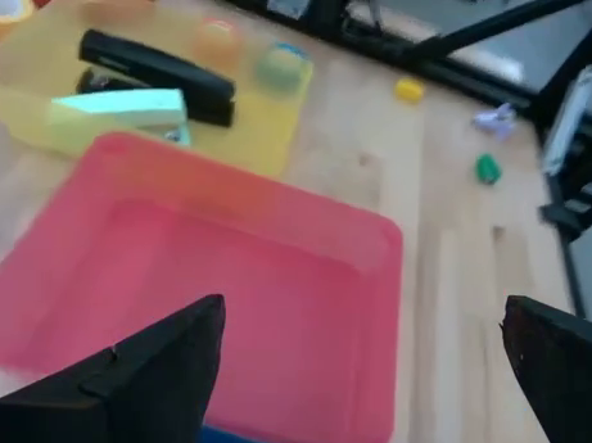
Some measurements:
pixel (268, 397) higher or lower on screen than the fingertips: lower
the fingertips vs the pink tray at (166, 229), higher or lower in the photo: lower
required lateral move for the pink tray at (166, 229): left
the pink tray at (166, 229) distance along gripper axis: 24.6 centimeters
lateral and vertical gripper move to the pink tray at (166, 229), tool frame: left: 14.7 centimeters; down: 6.3 centimeters
